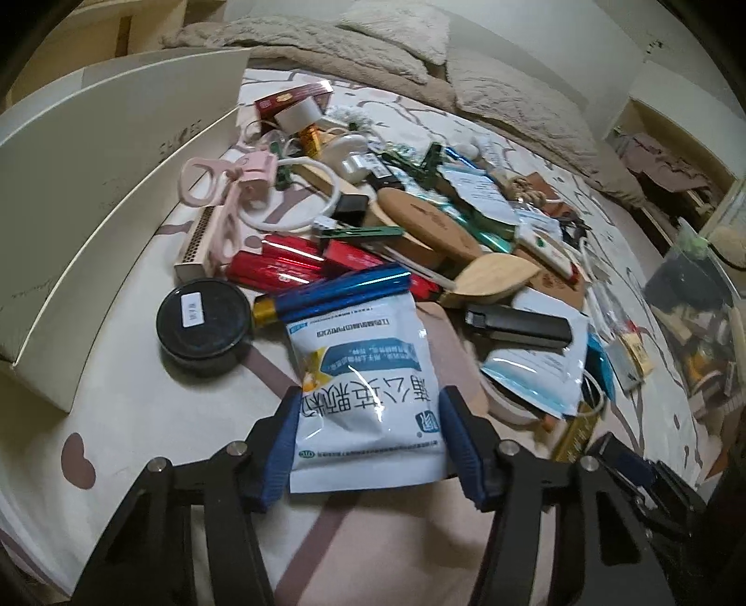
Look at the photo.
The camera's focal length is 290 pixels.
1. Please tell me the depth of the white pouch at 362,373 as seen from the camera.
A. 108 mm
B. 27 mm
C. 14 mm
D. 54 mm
A.
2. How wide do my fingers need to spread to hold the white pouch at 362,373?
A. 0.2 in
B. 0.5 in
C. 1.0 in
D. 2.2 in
D.
